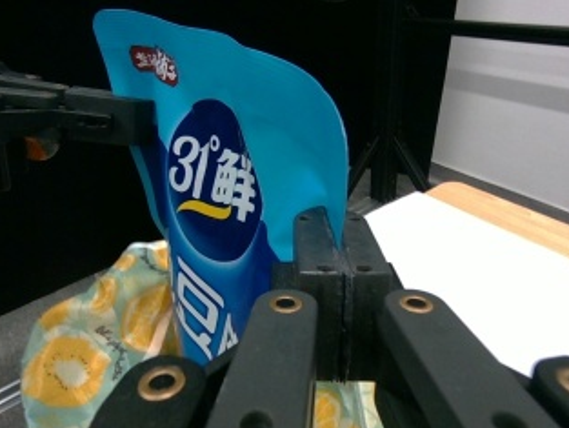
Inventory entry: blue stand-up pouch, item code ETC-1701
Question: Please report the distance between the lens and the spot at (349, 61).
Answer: 146.4 cm

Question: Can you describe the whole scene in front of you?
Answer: A blue pouch with white lettering is held up by my black gripper jaws, with another black gripper-like part touching it on the left. Behind it is a pale green item printed with yellow-orange fruit slices, and to the right is a white surface with a light wood edge. The background has black fabric or panels, a dark metal frame and a pale wall.

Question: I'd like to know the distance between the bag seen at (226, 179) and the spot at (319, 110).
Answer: 5.6 cm

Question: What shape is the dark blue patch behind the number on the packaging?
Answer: It is an oval, taller than it is wide.

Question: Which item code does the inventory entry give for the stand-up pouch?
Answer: The inventory entry gives the item code ETC-1701.

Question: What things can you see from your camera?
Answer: I can see a blue pouch, a fruit-patterned bag or cloth, black gripper parts, a white surface with a wooden edge, a dark frame and a pale wall.

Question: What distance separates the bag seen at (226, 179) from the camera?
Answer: 16.9 cm

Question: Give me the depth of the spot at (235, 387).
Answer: 5.2 cm

